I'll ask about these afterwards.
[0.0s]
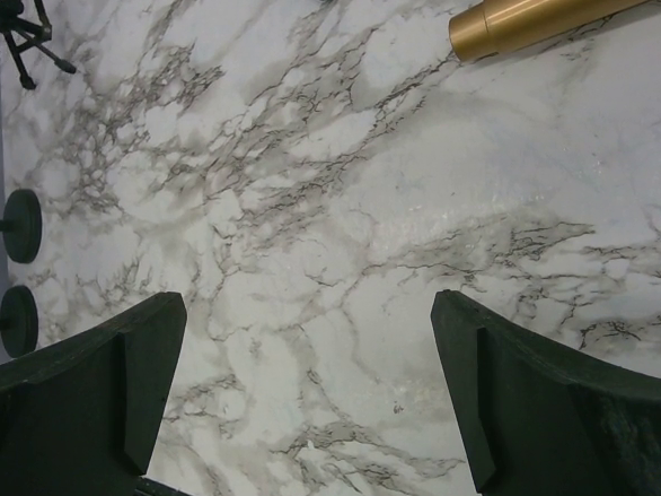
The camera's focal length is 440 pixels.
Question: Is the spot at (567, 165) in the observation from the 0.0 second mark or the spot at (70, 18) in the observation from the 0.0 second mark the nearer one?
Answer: spot at (567, 165) in the observation from the 0.0 second mark

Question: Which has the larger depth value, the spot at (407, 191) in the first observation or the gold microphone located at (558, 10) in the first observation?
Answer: spot at (407, 191) in the first observation

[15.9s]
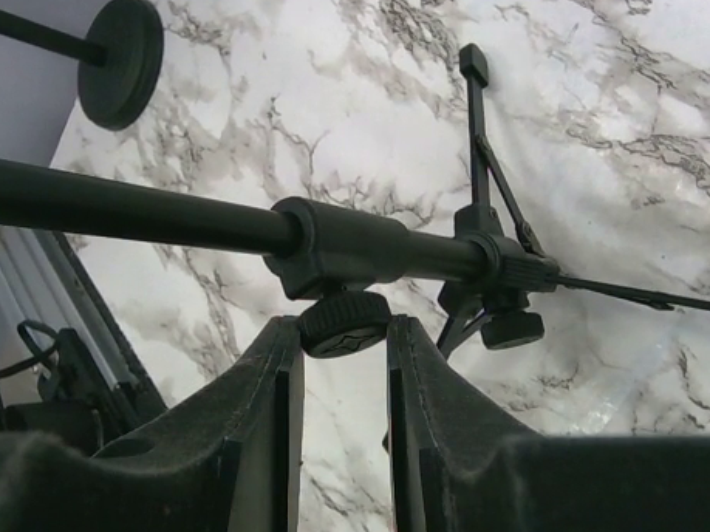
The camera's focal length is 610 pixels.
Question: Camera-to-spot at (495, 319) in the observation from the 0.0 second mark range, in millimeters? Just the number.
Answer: 112

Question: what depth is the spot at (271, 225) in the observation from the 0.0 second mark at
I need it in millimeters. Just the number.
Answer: 346

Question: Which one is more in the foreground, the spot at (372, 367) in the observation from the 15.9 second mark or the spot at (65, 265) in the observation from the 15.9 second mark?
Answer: spot at (372, 367) in the observation from the 15.9 second mark

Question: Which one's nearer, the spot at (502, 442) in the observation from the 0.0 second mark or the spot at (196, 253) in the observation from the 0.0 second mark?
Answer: spot at (502, 442) in the observation from the 0.0 second mark

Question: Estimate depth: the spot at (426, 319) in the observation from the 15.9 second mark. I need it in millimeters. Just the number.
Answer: 301

